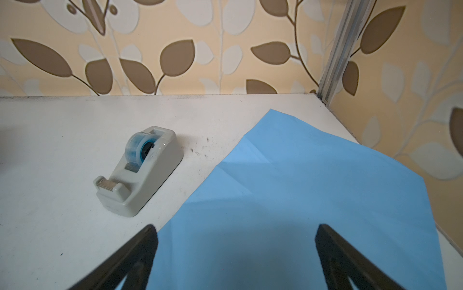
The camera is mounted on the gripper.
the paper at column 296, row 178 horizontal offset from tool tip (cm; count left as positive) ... -9.6
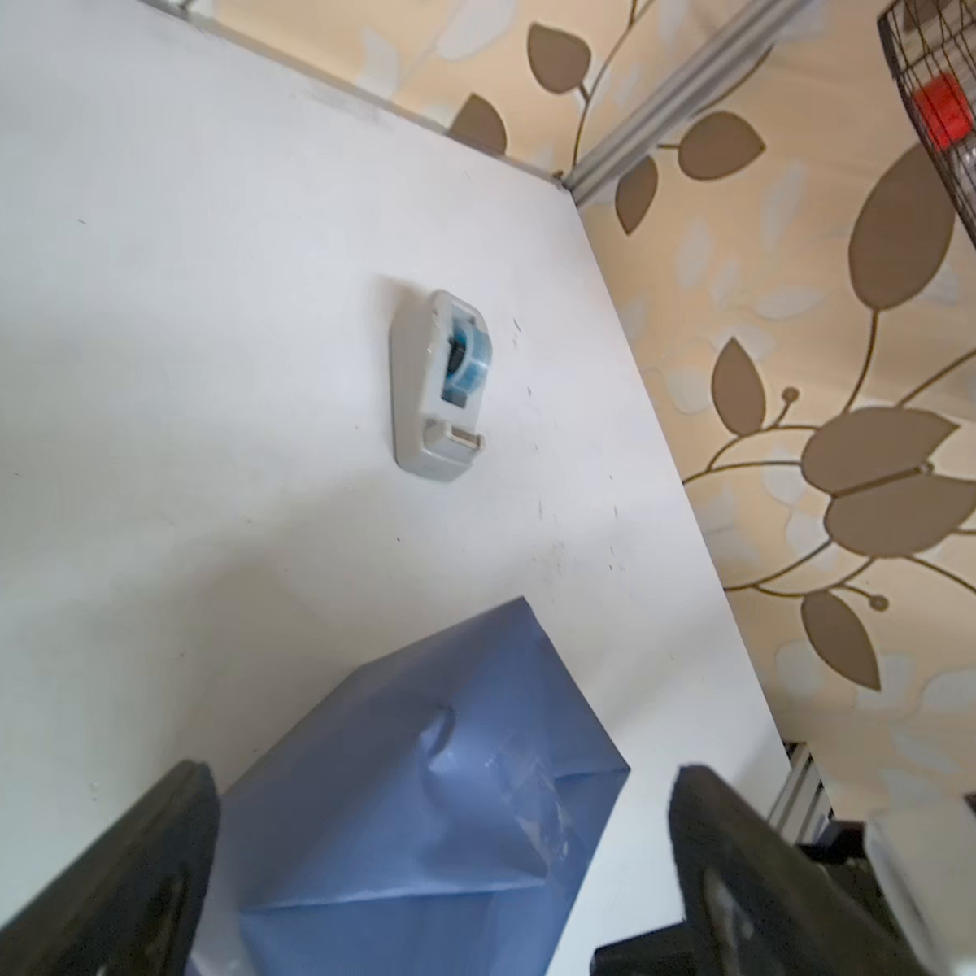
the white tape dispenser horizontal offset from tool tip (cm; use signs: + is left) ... 0.4
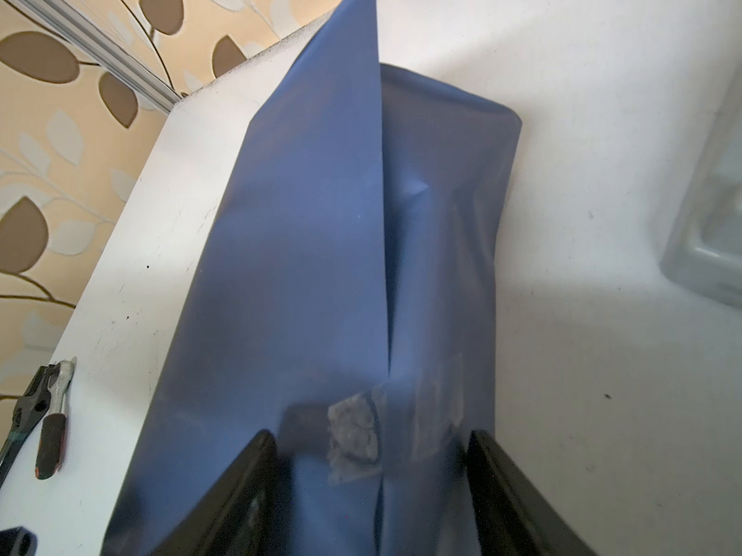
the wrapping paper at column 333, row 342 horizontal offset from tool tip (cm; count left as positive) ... 1.1
